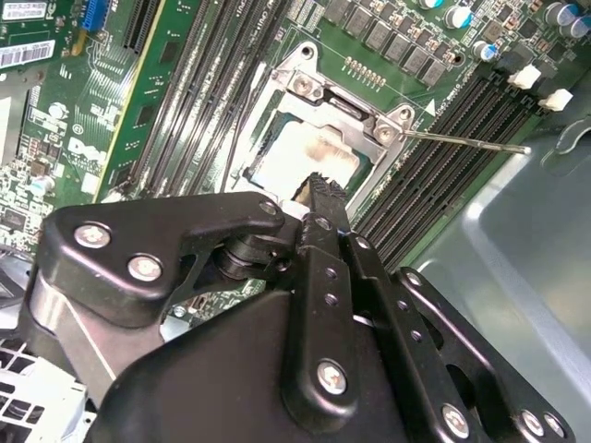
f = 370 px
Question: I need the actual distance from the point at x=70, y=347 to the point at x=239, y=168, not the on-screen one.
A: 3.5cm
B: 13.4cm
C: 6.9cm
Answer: B: 13.4cm

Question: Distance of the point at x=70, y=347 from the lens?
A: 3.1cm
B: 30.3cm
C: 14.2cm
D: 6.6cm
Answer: D: 6.6cm

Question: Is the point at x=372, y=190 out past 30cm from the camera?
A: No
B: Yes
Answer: A: No

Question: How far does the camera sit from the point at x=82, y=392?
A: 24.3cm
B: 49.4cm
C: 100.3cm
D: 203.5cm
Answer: A: 24.3cm

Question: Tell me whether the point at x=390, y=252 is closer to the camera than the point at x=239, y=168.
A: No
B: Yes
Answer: A: No

